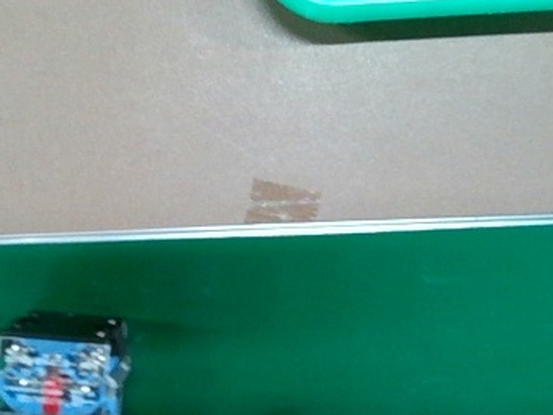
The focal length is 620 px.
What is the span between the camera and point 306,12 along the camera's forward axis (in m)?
0.241

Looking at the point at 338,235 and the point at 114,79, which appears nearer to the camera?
the point at 338,235

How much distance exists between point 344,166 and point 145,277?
10.8 centimetres

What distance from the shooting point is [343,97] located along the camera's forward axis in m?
0.267

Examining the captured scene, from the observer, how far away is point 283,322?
20.0 centimetres

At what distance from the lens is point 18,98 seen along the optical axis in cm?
26.2

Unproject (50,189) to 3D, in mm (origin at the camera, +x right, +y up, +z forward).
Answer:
(-99, 8, 266)

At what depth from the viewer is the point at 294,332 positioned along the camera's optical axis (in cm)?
20.1

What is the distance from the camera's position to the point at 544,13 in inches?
10.52

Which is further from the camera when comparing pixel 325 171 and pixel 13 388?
pixel 325 171

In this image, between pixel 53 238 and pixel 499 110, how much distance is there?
0.187 meters

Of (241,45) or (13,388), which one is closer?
(13,388)

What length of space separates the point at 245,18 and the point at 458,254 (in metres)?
0.133

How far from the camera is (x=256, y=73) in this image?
26.5cm

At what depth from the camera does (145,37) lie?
262 mm

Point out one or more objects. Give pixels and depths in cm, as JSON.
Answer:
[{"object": "dark-green belt", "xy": [466, 336], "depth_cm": 20.3}]

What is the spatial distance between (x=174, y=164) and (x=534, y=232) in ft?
0.470

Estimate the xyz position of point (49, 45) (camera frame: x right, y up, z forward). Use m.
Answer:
(-0.097, 0.069, 0.261)
